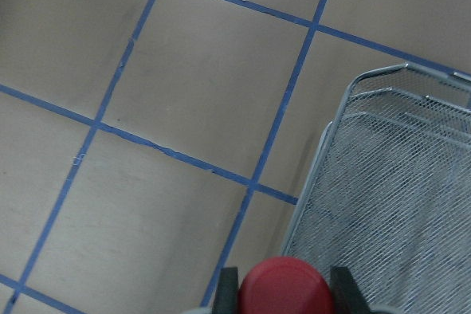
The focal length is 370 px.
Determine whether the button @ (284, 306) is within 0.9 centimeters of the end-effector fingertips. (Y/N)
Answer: N.
